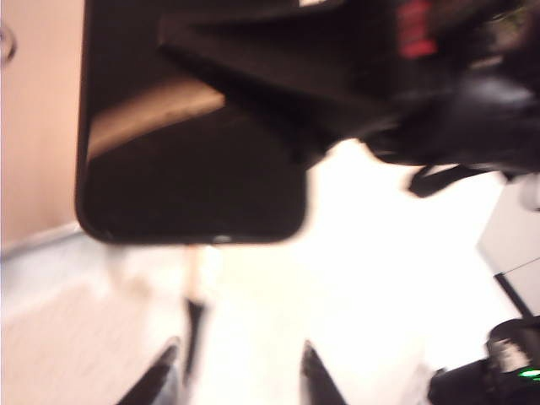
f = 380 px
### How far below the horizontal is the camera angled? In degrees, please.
~37°.

